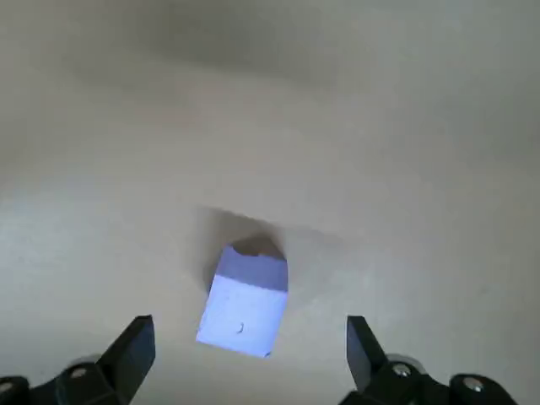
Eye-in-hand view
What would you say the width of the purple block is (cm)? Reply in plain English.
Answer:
Edge to edge, the purple block spans 5.4 cm.
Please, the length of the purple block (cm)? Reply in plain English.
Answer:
In the real world, the longest dimension of the purple block is about 7.9 cm.
